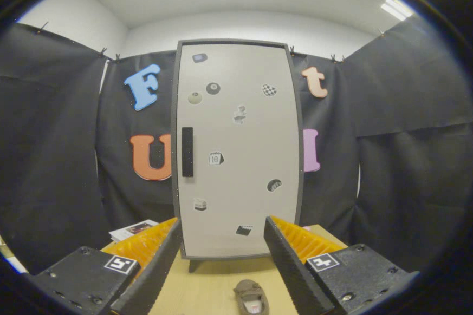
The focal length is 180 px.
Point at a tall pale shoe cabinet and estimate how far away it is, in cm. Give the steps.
Position in the image: (238, 148)
Endpoints: (171, 150), (301, 147)
Size in pixels = √((301 − 171)² + (150 − 147)²) = 130 px
True size ≈ 36.0 cm
Distance from the camera = focal length × true size ÷ size in pixels = 180 × 36.0 ÷ 130 = 49.8 cm
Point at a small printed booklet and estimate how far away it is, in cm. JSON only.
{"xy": [131, 230], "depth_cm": 65.0}
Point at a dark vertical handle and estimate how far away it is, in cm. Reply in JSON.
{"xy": [187, 152], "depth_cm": 45.2}
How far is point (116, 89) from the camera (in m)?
1.054
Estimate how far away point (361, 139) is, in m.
0.859
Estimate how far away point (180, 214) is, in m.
0.466
